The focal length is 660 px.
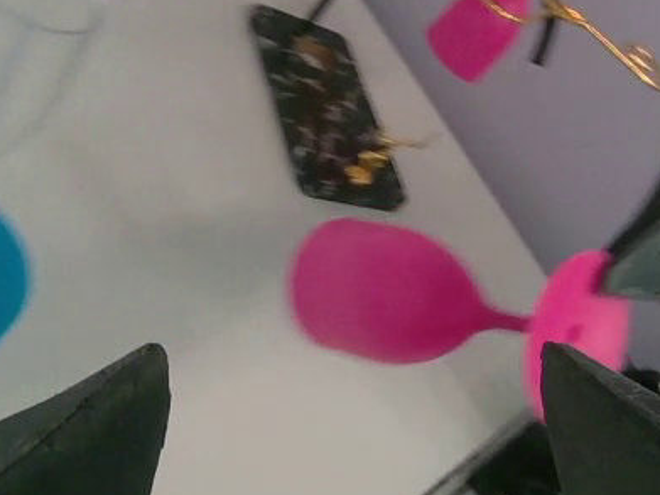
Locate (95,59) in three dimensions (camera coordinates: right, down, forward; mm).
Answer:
(-206, -164, 594)

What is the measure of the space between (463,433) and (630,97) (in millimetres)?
488

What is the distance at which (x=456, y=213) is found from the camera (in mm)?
813

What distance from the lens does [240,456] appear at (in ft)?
1.519

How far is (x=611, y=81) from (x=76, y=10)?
70.6cm

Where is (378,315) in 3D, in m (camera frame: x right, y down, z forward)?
(0.024, 0.034, 0.323)

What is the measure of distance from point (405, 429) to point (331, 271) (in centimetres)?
27.7

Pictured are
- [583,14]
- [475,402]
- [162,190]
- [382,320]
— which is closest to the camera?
[382,320]

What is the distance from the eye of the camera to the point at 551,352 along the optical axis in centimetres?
13.8

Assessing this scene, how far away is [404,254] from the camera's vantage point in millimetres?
331

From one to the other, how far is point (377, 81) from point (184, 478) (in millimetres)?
598

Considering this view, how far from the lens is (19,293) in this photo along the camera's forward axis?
26.5 centimetres

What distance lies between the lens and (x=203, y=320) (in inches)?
20.06

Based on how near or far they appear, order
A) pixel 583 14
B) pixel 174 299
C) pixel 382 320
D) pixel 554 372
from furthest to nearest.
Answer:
pixel 583 14 > pixel 174 299 > pixel 382 320 > pixel 554 372

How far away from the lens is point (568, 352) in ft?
0.427

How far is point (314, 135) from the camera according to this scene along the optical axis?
2.279 feet

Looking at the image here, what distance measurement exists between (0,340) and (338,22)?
745 millimetres

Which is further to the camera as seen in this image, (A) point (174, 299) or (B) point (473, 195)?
(B) point (473, 195)

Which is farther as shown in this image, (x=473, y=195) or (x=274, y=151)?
(x=473, y=195)

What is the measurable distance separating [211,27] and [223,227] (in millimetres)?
264

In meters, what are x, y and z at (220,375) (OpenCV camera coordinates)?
(-0.081, 0.096, 0.490)

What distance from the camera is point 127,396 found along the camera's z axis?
0.395 ft

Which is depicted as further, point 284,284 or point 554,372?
point 284,284
